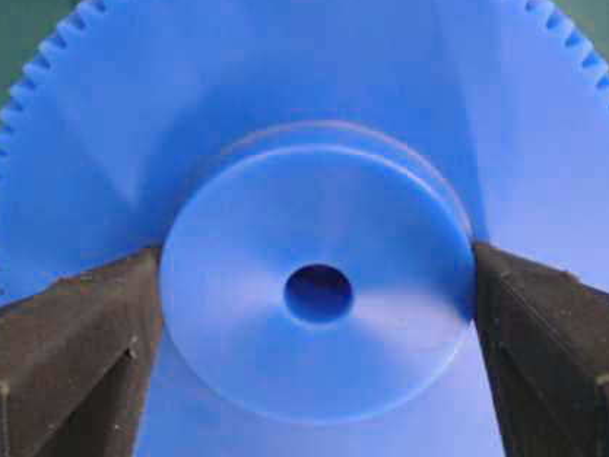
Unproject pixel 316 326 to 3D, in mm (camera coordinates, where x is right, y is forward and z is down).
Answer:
(2, 161, 17)

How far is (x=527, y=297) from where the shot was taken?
0.417 feet

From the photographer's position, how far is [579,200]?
0.559 feet

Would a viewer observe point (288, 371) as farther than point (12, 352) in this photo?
Yes

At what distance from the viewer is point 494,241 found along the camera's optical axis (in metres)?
0.174

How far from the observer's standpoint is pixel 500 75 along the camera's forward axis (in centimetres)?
16.1

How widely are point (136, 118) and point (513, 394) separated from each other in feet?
0.264

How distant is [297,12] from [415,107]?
0.087 ft

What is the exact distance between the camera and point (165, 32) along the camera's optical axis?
160mm

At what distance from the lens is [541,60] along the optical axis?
0.524 ft

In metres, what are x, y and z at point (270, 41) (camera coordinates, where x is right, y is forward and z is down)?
(-0.006, 0.160, -0.032)

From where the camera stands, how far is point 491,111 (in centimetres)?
16.4

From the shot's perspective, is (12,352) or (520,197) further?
(520,197)

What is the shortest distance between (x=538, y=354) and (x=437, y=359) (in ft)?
0.137

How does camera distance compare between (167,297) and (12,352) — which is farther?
(167,297)

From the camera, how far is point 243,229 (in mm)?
154

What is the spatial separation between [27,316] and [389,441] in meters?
0.087

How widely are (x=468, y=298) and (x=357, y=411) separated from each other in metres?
0.030

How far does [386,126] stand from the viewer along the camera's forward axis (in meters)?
0.166

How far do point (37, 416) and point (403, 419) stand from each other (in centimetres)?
9.2

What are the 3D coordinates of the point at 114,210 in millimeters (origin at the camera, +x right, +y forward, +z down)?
(-35, 173, -3)
